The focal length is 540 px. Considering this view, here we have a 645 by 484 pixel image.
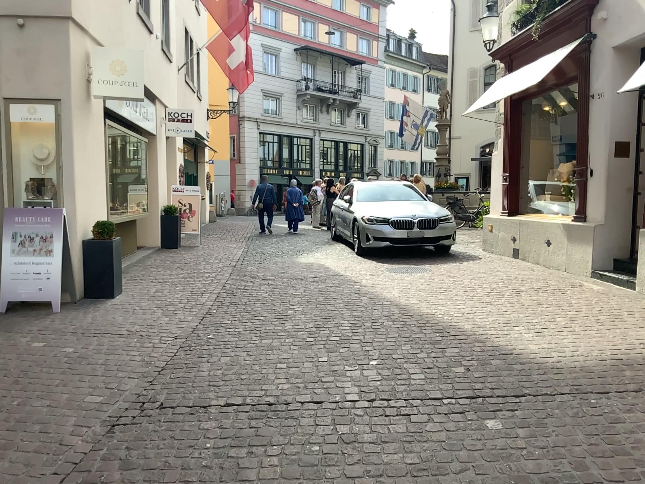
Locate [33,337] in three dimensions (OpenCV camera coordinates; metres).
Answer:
(-2.51, 0.84, 4.75)

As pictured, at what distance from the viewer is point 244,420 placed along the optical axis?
3.12 metres

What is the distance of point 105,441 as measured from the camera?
2934 millimetres

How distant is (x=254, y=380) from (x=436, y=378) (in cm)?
124

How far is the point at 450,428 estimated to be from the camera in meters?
2.89

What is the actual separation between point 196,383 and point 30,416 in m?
1.03

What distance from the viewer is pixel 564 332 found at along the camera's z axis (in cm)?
444

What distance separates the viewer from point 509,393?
10.8 ft

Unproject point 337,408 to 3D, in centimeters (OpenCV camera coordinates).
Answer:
(12, 100, 323)

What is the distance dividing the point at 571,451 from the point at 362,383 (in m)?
1.36

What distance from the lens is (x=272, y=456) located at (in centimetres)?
269

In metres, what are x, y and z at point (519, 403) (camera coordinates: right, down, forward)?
(1.18, 0.94, 3.14)

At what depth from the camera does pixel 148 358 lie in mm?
4320

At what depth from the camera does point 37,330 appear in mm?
4984

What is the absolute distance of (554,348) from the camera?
161 inches
